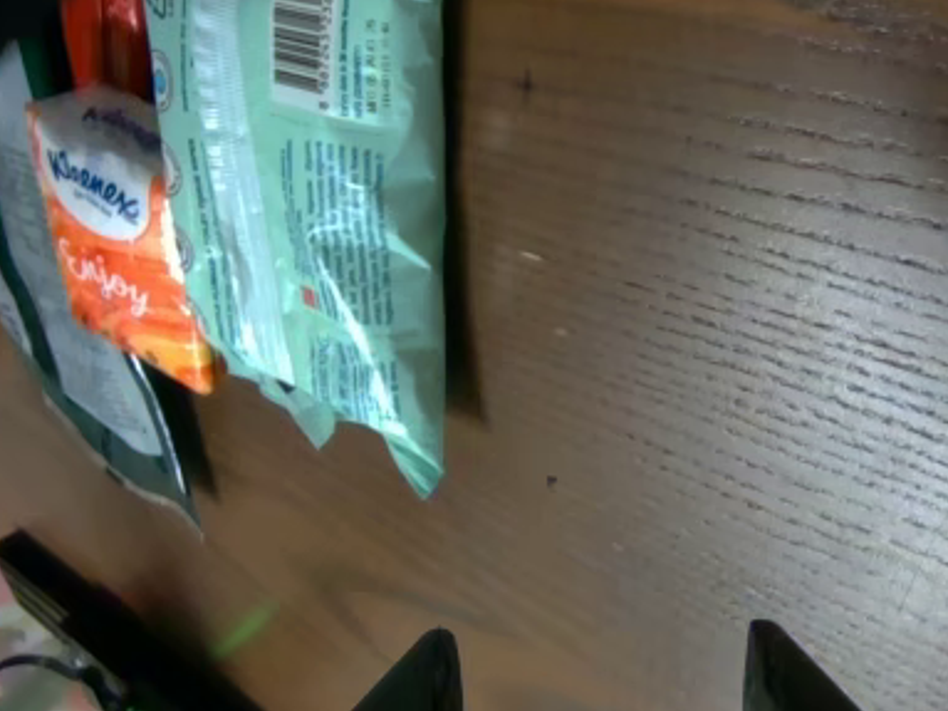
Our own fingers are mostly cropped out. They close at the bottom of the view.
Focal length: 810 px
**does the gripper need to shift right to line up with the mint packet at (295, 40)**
No

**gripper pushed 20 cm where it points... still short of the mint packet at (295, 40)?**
No

